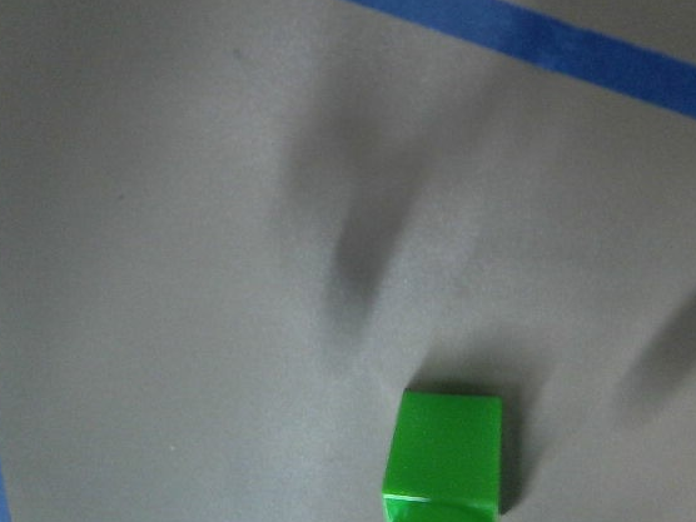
Which one is more in the foreground, the spot at (364, 205) or the spot at (528, 466)? Tell me briefly. The spot at (364, 205), I think.
What is the distance between the camera and the spot at (417, 399), in cm? Tell me briefly. Somewhere near 18.6 centimeters.
Is it more than 10 centimeters from the camera to the spot at (533, 343)? (yes/no) Yes
How far apart, point to point, are the spot at (609, 432) and the spot at (234, 164), in cm? Tell me briefly. Approximately 14.3 centimeters.
Camera distance of the spot at (492, 347), in cm? Tell me briefly. Approximately 17.7 centimeters.
Depth reading at the spot at (609, 432), in cm? Tell me briefly. 18.4 centimeters from the camera.
need distance the spot at (528, 466) to the spot at (492, 347)
Measure in cm. Tell me briefly. It's about 5.4 centimeters.
Guess how far the spot at (234, 164) is from the lens. Measure in cm. Tell me briefly. Around 16.2 centimeters.
